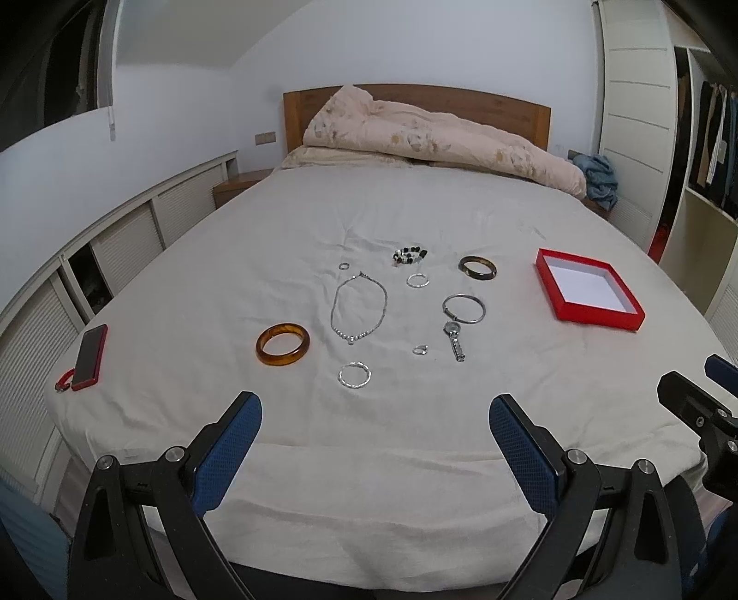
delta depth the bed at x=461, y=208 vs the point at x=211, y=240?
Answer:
13.6cm
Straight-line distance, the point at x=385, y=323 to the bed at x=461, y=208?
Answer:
59.7cm
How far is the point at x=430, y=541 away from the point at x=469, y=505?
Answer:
5.2cm
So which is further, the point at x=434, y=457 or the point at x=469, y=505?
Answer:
the point at x=434, y=457
